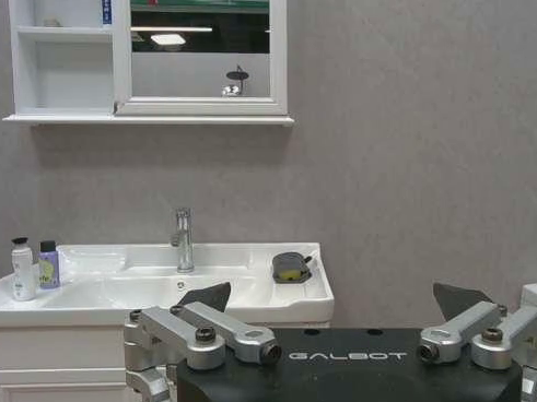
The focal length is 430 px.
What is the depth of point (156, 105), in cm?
118.8
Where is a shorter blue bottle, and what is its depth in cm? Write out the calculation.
Position in the image: (49, 264)
Endpoints: (47, 240), (50, 288)
Size in the image = √((50 − 47)² + (288 − 240)²) = 48 px
Physical size ≈ 12.5 cm
Distance = focal length × physical size ÷ size in the image = 430 × 12.5 ÷ 48 = 112.0 cm
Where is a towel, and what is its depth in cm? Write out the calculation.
Position in the image: (290, 267)
Endpoints: (271, 267), (308, 267)
Size in the image = 308 − 271 = 37 px
Physical size ≈ 10.5 cm
Distance = focal length × physical size ÷ size in the image = 430 × 10.5 ÷ 37 = 122.0 cm
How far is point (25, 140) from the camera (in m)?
1.28
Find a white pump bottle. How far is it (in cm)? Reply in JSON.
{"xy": [22, 269], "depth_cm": 98.1}
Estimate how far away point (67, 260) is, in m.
1.27
